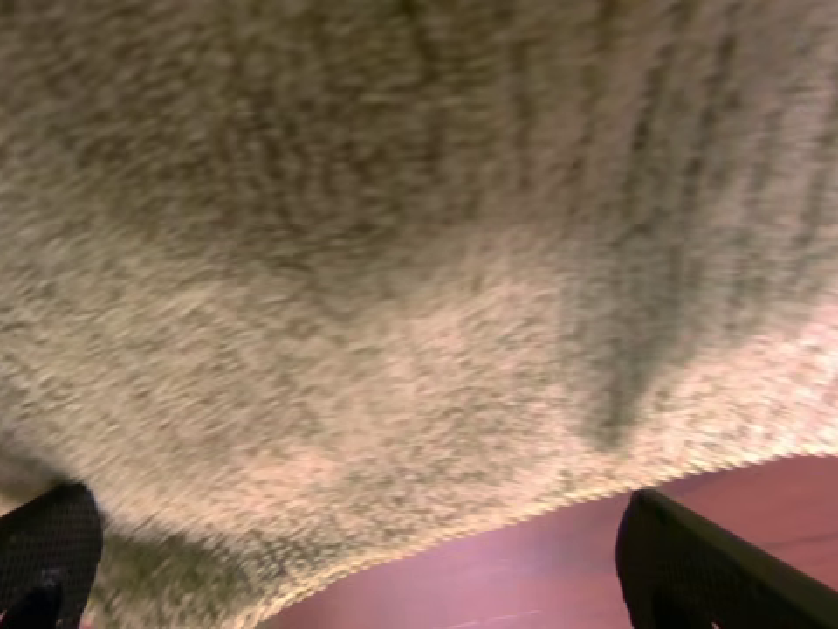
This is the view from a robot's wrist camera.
<question>What's the hand-relative offset to the fuzzy cloth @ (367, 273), in m? Return JSON. Positive means right and up and forward.</question>
<answer>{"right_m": 0.003, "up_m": 0.044, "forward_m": -0.001}</answer>
